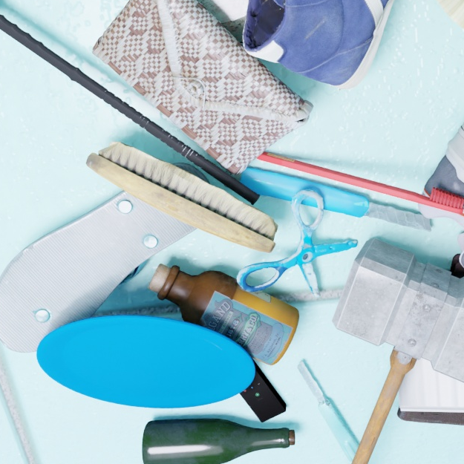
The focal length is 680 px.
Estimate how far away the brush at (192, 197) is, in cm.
65.5
